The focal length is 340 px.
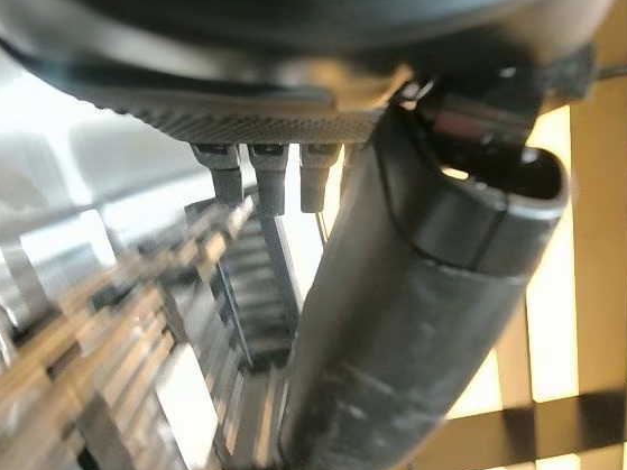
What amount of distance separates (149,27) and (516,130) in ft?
0.179

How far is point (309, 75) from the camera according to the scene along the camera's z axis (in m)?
0.051

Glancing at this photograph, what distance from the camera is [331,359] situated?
6.1cm

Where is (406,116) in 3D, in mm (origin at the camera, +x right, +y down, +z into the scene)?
(14, -18, 53)

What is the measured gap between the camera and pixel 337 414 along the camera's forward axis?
63 mm

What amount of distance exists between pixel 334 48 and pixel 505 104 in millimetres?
27

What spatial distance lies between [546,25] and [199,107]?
54 mm

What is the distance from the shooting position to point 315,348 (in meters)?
0.065

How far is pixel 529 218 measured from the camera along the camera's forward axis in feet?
0.139

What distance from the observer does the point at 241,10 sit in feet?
0.139

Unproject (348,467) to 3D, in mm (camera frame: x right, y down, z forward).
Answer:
(7, 48, 70)

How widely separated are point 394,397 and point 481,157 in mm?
43

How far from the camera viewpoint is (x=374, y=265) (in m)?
0.051

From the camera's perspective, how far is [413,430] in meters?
0.061

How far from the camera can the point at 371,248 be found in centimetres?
5.1

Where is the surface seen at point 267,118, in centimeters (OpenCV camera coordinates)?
(-1.0, -2.5, 7.3)

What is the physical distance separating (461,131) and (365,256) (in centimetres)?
2.5

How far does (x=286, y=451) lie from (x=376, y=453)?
0.073 ft
